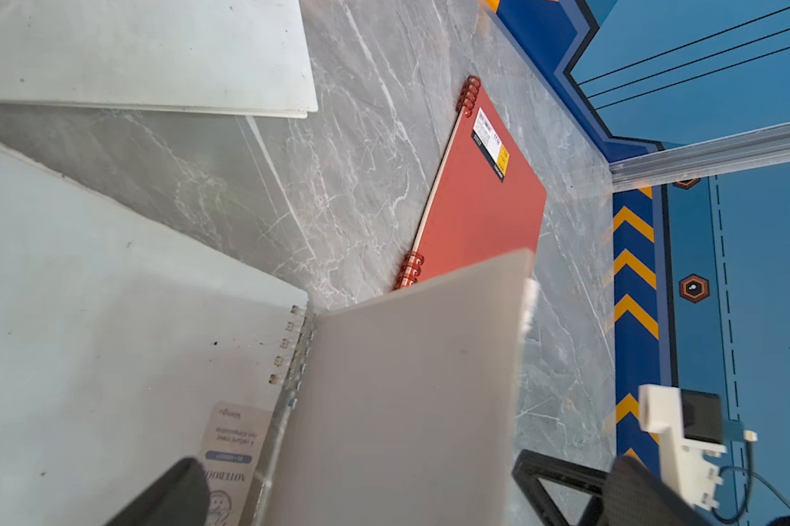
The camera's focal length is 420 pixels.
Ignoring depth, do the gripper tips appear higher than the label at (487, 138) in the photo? No.
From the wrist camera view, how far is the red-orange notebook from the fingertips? 34.4cm.
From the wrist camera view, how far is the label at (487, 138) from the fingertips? 38.7cm.
